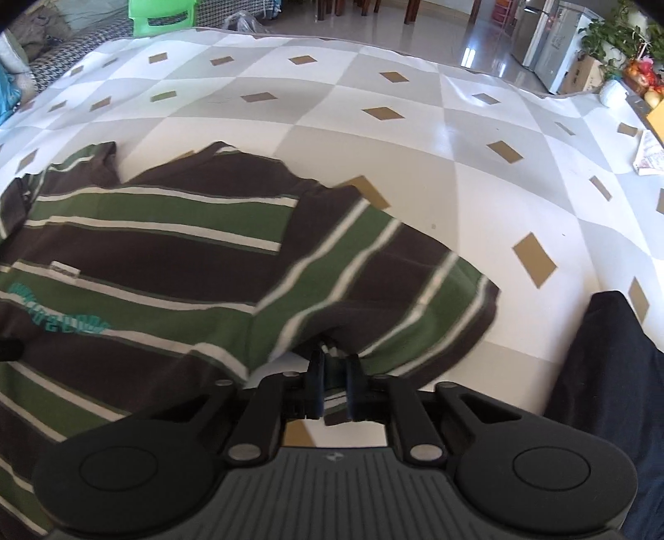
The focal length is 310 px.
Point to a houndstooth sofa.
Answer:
[74,45]

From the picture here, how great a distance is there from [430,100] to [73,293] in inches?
19.80

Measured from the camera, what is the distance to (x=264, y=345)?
0.523 ft

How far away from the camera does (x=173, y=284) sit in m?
0.18

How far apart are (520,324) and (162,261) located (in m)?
0.25

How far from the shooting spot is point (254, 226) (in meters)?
0.19

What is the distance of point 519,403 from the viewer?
0.541ft

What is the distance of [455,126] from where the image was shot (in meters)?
0.35

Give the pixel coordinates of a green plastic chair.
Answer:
(162, 16)

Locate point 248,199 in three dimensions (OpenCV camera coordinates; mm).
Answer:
(-58, -61, 202)

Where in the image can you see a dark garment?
(610, 394)

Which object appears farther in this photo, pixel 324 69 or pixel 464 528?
pixel 324 69

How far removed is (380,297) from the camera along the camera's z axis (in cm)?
17.6

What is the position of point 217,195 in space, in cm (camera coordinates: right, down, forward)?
(-8.3, -6.6, 20.2)

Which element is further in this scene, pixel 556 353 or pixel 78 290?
pixel 556 353

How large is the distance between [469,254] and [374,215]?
0.08 m

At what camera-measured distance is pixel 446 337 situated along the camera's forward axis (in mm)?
169

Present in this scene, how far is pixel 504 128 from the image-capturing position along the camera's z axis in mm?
360

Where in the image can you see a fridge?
(552, 42)

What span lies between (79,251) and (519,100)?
68.7 centimetres

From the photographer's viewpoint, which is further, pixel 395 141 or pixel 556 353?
pixel 395 141
